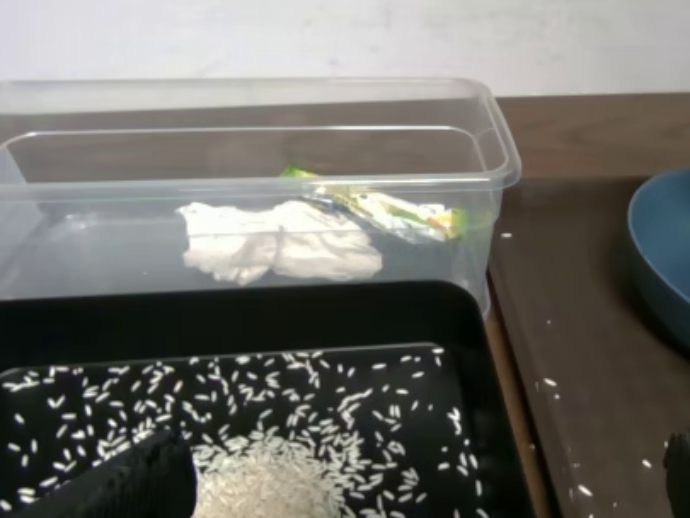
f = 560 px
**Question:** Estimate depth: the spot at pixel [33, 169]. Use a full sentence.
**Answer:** Relative to the camera, the spot at pixel [33, 169] sits at a depth of 0.398 meters.

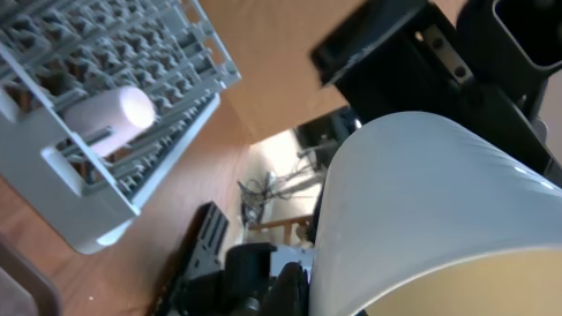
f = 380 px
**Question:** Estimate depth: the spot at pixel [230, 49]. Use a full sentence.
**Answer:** Relative to the camera, the spot at pixel [230, 49] sits at a depth of 0.908 meters.

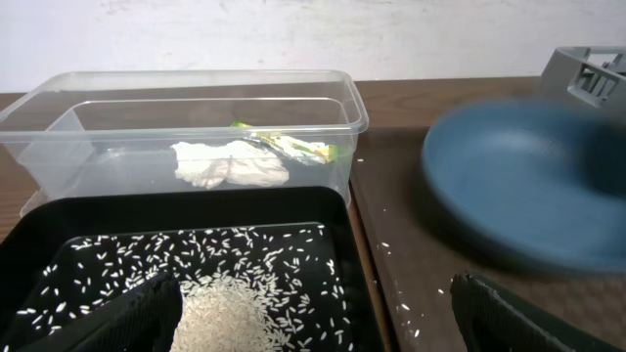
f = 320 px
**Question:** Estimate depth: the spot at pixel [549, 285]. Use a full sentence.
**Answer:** Relative to the camera, the spot at pixel [549, 285] sits at a depth of 0.272 meters.

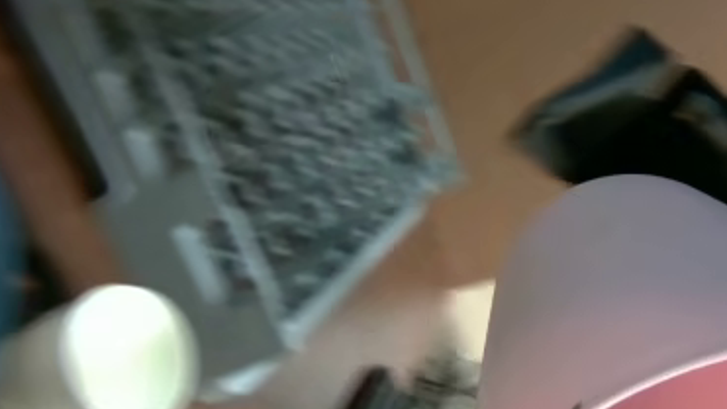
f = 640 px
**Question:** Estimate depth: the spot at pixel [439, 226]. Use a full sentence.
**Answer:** Relative to the camera, the spot at pixel [439, 226] sits at a depth of 1.024 meters.

